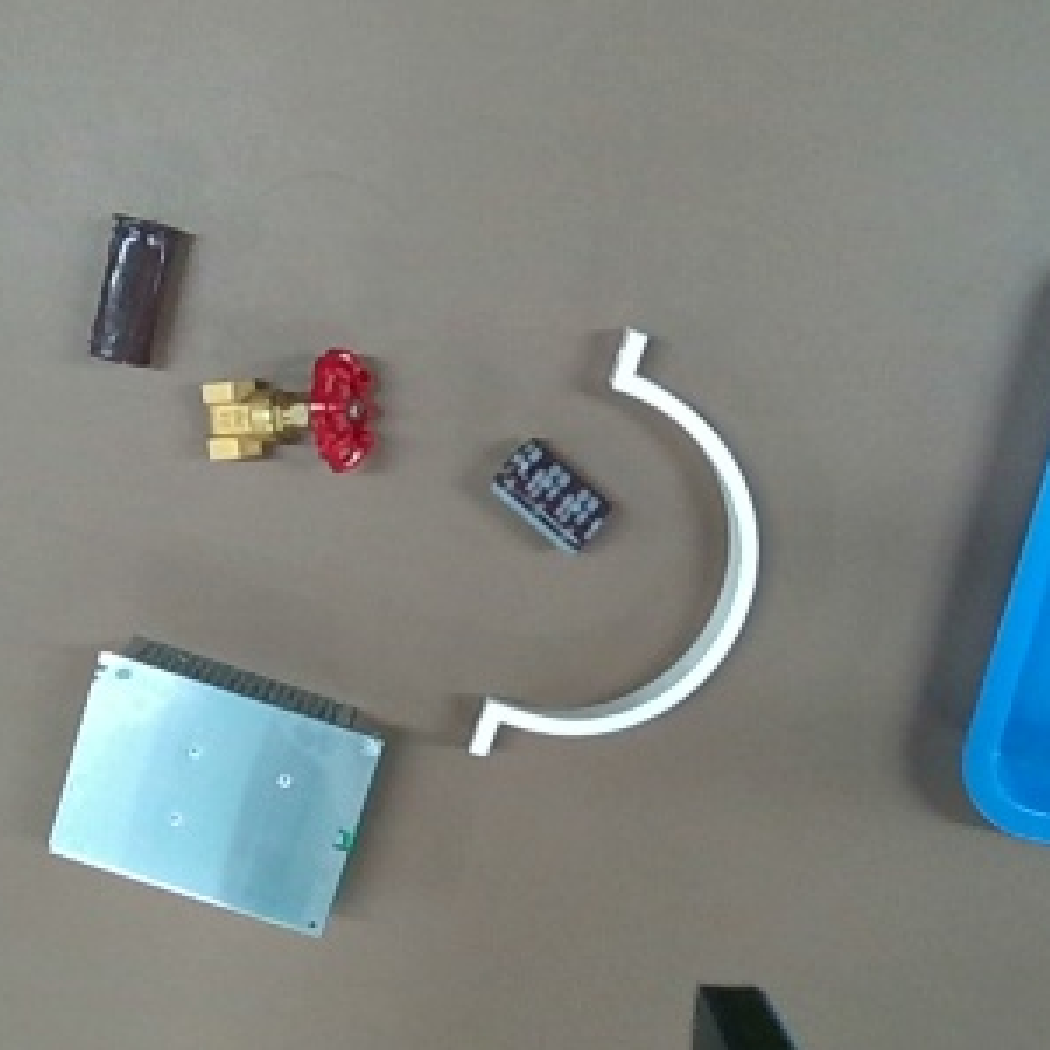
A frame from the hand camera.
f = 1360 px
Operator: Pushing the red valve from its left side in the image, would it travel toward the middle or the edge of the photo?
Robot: The middle.
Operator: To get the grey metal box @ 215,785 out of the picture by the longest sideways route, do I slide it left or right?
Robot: Right.
